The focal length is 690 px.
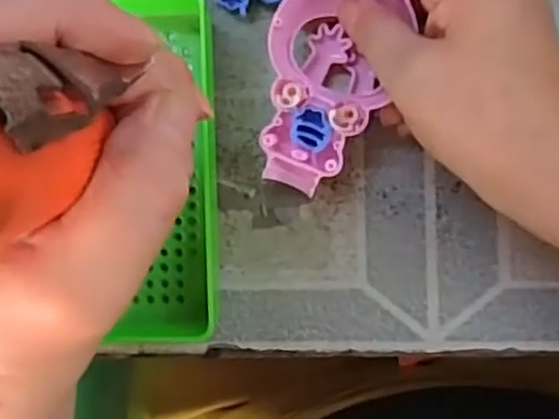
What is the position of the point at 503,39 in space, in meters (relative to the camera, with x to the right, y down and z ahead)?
(0.077, -0.059, 0.239)

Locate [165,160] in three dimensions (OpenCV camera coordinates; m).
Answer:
(-0.027, -0.012, 0.161)

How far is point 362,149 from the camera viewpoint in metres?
0.32

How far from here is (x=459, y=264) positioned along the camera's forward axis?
318 millimetres

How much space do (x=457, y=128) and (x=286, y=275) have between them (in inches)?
4.36

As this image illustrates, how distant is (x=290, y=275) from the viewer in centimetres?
32.3

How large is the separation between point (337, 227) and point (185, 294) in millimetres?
76

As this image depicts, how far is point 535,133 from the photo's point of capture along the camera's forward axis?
24.5 cm

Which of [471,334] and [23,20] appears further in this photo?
[471,334]

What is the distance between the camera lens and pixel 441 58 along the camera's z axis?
0.25 meters

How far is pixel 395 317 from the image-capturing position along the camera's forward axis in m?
0.32

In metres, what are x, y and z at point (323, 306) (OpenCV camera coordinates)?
(0.020, 0.045, 0.323)

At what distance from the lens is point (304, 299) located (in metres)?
0.32

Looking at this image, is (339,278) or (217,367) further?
(217,367)

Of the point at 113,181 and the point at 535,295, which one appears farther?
the point at 535,295

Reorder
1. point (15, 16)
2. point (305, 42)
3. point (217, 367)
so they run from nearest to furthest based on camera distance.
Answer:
1. point (15, 16)
2. point (305, 42)
3. point (217, 367)

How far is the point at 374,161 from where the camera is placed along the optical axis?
1.047 feet

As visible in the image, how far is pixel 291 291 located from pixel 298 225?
3.1 cm

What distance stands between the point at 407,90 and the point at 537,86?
0.05 meters

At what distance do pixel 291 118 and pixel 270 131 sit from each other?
0.01 meters

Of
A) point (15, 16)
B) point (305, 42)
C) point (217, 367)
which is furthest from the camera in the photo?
point (217, 367)

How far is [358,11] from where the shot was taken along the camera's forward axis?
0.950 feet

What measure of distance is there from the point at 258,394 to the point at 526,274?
22.4 cm
